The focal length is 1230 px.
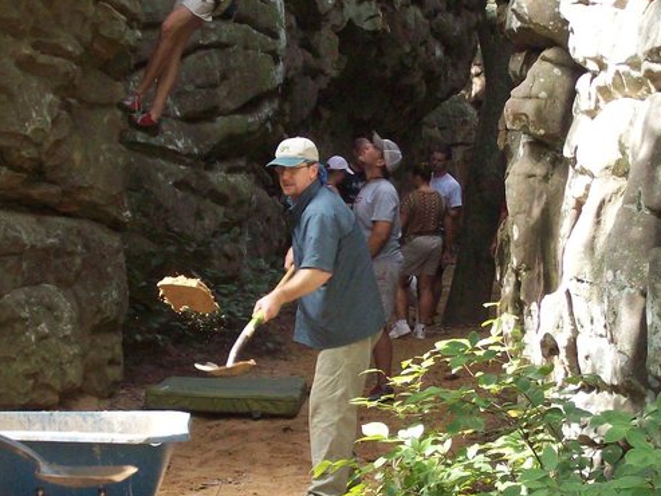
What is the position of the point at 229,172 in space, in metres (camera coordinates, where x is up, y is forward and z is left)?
(0.81, 13.15, 1.07)

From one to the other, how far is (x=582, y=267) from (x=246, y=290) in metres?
6.74

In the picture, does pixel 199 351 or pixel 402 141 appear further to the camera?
pixel 402 141

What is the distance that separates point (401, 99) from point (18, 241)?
11.6 meters

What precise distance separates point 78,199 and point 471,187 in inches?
224

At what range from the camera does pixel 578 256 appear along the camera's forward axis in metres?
6.14

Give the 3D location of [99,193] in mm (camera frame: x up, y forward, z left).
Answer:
(397, 8995, 1685)

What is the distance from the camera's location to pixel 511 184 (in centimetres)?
829

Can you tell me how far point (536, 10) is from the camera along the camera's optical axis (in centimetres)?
805

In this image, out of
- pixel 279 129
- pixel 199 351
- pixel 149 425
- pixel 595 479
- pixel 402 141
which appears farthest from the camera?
pixel 402 141

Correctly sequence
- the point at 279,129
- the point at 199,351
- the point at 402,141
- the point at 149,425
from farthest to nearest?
the point at 402,141 > the point at 279,129 > the point at 199,351 > the point at 149,425

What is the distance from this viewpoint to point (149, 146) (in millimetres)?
11693

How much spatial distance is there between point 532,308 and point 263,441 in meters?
2.05

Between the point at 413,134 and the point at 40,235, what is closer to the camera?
the point at 40,235

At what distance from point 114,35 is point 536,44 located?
2988 millimetres

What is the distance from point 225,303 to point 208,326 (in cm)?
55

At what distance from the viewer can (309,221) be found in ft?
20.5

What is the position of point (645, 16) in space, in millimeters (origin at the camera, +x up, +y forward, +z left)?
(1097, 5932, -1495)

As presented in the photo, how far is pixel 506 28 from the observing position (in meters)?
9.16

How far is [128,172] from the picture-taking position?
1129 centimetres

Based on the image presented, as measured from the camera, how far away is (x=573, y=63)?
310 inches

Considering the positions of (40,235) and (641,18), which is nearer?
(641,18)

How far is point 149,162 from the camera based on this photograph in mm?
11595
